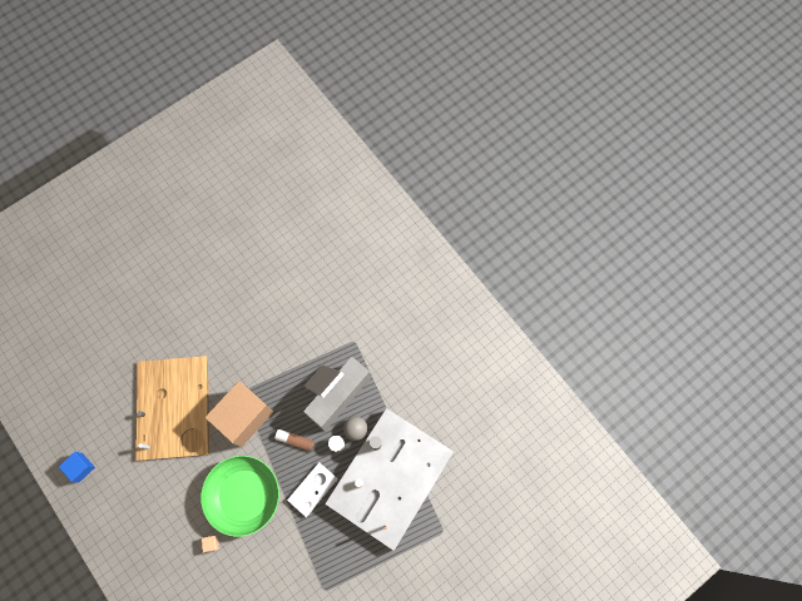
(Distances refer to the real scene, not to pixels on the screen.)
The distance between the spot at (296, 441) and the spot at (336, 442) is 69 mm.
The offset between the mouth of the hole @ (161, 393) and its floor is 7 mm.
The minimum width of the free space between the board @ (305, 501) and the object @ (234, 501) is 18 mm.
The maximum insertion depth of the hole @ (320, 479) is 10 mm.
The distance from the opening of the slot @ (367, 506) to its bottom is 10 mm.
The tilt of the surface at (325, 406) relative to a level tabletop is 0°.
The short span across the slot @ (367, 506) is 16 mm.
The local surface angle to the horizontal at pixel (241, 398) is 0°.
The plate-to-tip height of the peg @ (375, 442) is 45 mm.
